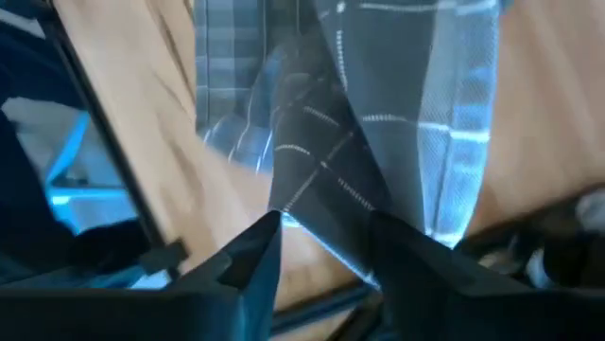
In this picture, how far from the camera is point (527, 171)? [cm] I'd say 29 cm.
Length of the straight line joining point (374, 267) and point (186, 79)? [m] About 0.30 m.
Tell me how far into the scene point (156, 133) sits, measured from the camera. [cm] 33 cm from the camera.
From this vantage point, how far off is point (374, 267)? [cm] The camera is 10 cm from point (374, 267).
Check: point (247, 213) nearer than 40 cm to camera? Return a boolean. true
